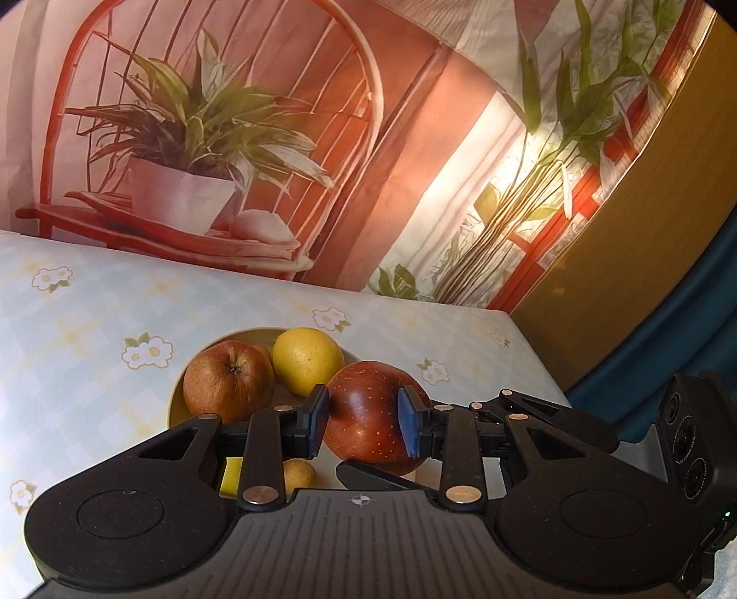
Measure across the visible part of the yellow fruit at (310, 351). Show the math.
Actual size ≈ 5.3 cm
Endpoints: (280, 382), (327, 335)
Size in pixels = √((327 − 280)² + (382 − 335)²) = 66 px
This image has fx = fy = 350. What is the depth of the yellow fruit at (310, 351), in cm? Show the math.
Distance from the camera = focal length × actual size ÷ size in pixels = 350 × 5.3 ÷ 66 = 28.1 cm
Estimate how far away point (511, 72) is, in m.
0.338
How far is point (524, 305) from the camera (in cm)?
73.5
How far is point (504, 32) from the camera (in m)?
0.289
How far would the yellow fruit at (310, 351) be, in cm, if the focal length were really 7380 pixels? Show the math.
Distance from the camera = focal length × actual size ÷ size in pixels = 7380 × 5.3 ÷ 66 = 592.6 cm
